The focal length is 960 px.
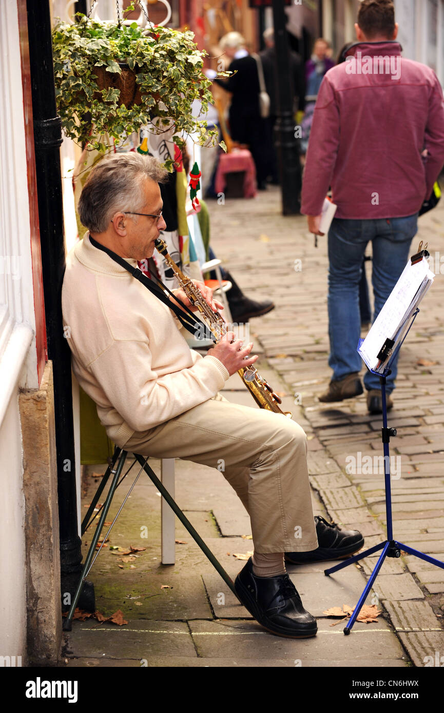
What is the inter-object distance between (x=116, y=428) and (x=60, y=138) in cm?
104

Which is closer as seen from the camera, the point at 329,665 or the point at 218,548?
the point at 329,665

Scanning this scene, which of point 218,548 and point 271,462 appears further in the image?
point 218,548

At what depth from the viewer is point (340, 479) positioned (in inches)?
192

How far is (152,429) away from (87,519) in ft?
2.21

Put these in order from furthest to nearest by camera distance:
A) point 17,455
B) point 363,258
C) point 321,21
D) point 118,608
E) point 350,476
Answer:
point 321,21 > point 363,258 > point 350,476 > point 118,608 > point 17,455

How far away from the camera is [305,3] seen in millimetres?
24875

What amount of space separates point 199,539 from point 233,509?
102cm

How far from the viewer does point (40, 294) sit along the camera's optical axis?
321cm

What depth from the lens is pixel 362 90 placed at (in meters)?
5.38

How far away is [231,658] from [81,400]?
45.6 inches

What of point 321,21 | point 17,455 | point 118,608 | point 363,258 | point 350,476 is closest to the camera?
point 17,455

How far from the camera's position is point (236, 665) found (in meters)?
3.32

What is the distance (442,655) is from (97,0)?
3585 millimetres

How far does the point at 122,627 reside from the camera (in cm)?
355

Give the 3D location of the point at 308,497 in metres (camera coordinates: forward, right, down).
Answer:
(3.46, 0.31, 0.51)

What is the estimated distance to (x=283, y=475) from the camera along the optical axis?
341 cm

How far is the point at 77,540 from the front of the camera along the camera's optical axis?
3.61 metres

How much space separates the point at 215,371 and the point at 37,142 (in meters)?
1.00

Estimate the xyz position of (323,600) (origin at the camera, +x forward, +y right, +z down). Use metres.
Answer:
(3.78, 0.40, 0.96)

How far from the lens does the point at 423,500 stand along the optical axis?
4594 mm

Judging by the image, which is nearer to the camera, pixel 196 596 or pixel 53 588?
pixel 53 588

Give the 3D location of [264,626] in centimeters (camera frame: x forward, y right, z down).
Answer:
(353, 15, 99)
